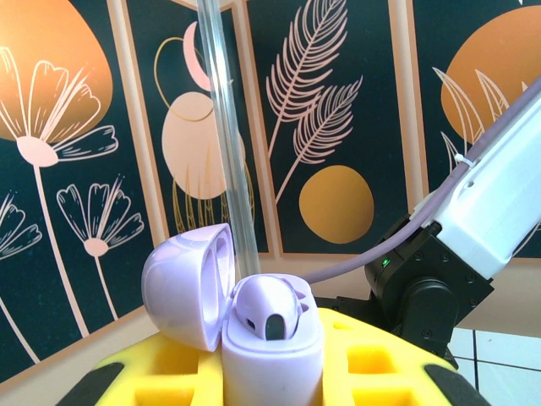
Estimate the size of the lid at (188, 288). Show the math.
Actual size ≈ 2.5 cm
Edges: (188, 232), (188, 345)
Size in the image = 345 - 232 = 113 px
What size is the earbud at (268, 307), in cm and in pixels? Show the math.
Actual size ≈ 1.4 cm
Edges: (237, 297), (298, 318)
Size in the image = sqrt((298 - 237)^2 + (318 - 297)^2) = 65 px
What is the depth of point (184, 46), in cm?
76.0
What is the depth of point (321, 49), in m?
0.708
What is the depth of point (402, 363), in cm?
6.3
